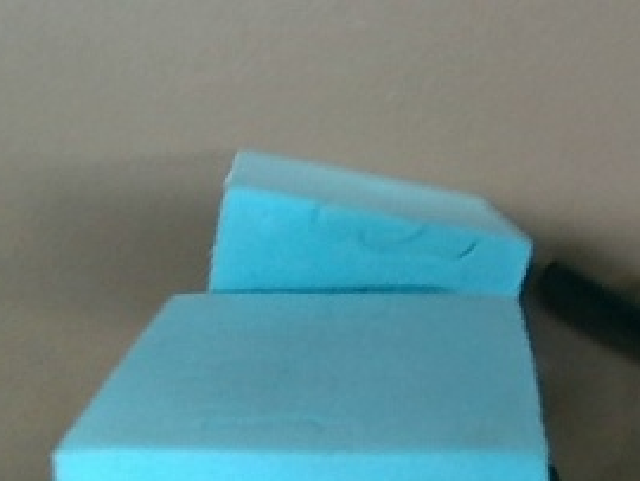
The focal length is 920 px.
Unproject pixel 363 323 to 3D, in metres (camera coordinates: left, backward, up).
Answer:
(-0.007, -0.148, -0.013)

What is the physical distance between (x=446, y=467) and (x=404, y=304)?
0.052 metres

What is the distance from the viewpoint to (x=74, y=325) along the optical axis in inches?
9.17

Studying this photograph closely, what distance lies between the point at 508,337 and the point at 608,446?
0.386ft

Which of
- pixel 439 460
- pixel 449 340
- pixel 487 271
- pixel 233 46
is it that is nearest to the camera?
pixel 439 460

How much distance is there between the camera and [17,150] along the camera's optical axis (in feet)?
0.732

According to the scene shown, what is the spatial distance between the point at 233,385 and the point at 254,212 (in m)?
0.045

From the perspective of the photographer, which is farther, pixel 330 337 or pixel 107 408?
pixel 330 337

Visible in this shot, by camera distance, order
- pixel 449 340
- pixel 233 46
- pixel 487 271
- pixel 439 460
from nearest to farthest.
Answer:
pixel 439 460 → pixel 449 340 → pixel 487 271 → pixel 233 46

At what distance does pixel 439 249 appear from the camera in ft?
0.542

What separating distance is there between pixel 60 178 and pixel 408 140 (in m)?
0.084

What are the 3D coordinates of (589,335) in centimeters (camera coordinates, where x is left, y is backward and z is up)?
(-6.4, -21.6, -2.2)

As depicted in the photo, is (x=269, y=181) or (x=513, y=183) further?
(x=513, y=183)

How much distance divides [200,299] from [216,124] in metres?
0.073

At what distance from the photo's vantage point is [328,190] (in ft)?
0.604

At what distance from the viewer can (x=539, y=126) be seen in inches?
8.81

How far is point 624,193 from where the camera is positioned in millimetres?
228

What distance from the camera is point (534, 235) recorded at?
0.230m

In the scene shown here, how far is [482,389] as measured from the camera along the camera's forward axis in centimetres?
12.3

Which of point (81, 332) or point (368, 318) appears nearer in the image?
point (368, 318)

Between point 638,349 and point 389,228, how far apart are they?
0.079 metres

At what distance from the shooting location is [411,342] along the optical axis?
0.140m

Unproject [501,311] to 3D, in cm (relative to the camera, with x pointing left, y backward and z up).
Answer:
(-3.0, -15.2, -1.2)
